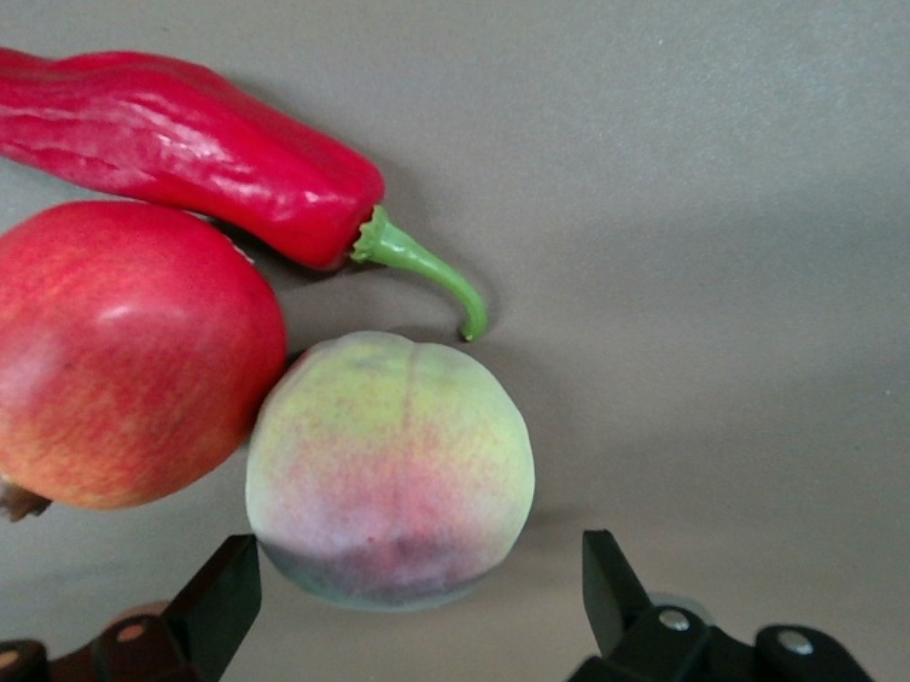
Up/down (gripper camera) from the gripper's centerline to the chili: up
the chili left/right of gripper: left
